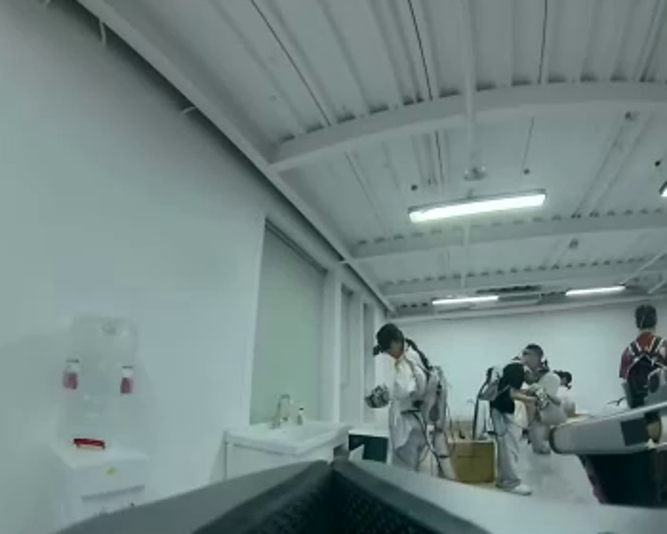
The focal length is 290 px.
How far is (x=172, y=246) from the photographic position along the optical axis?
1407mm

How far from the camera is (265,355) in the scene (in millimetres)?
2253

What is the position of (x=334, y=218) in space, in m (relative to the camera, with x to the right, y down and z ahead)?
(0.011, -0.547, 3.228)

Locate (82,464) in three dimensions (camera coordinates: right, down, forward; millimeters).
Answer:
(-743, 555, 547)

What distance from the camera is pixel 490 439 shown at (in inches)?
101.64

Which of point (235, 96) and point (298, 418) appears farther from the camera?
point (298, 418)

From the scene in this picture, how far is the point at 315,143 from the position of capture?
6.585ft

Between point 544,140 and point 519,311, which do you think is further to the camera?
point 519,311

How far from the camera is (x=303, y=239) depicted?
300.7 centimetres

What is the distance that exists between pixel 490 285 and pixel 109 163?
5.10 m

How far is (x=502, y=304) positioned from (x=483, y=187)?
3.20m

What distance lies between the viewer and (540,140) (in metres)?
1.95

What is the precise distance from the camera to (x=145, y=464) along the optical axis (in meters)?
0.73

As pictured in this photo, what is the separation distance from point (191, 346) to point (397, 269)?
12.020ft

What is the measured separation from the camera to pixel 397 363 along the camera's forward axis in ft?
6.40

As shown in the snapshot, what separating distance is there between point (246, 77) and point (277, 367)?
2199 mm

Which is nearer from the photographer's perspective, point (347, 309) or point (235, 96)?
point (235, 96)

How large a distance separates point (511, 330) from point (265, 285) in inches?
188.96

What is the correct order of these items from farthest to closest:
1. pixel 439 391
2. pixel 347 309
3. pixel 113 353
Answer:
pixel 347 309
pixel 439 391
pixel 113 353

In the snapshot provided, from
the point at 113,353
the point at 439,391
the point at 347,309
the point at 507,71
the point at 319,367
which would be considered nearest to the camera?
the point at 113,353

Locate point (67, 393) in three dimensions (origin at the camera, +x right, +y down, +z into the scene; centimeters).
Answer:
(-84.7, 37.3, 64.6)

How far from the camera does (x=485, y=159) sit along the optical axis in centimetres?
224.1

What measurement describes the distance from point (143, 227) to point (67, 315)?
0.56 metres
